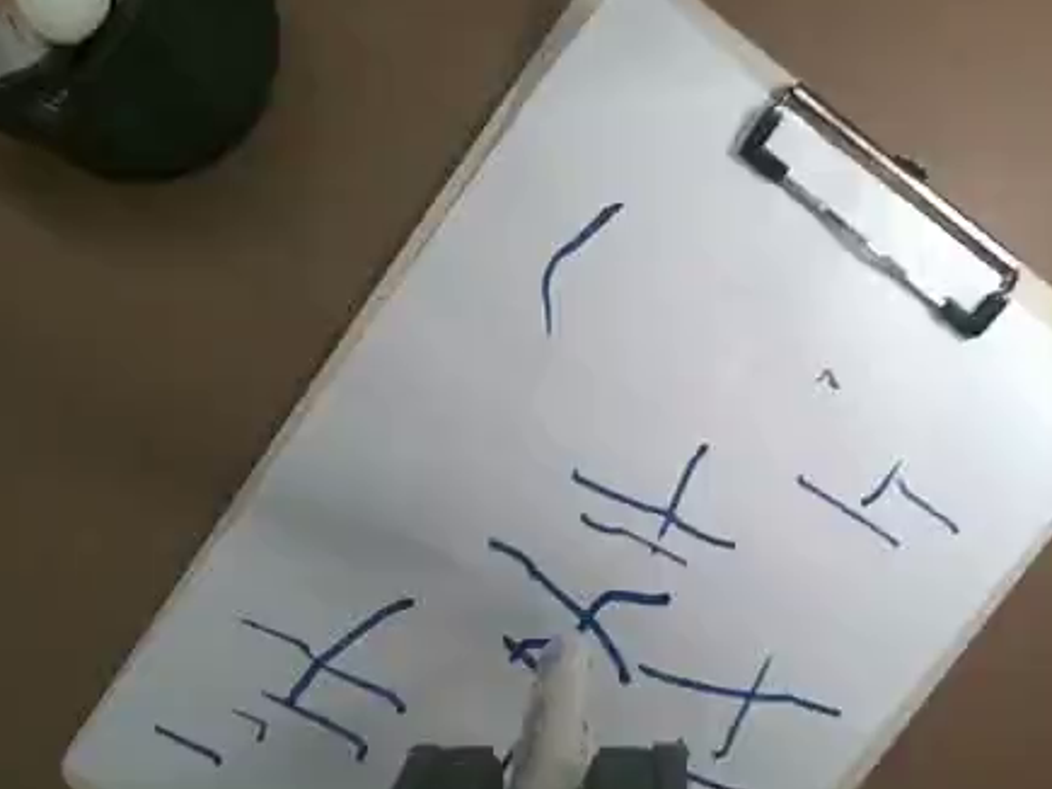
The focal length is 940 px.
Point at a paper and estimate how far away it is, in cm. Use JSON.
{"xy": [639, 422], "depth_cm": 29.2}
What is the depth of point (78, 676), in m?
0.293
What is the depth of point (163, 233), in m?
0.274
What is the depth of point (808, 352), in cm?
29.2
